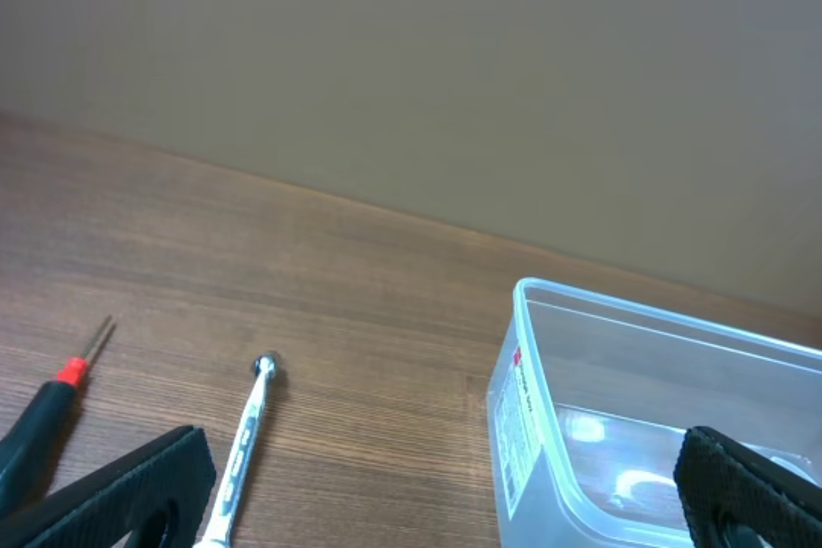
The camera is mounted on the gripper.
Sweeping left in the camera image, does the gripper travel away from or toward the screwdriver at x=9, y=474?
Toward.

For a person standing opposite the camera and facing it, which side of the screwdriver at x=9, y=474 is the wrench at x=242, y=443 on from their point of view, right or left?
Left.

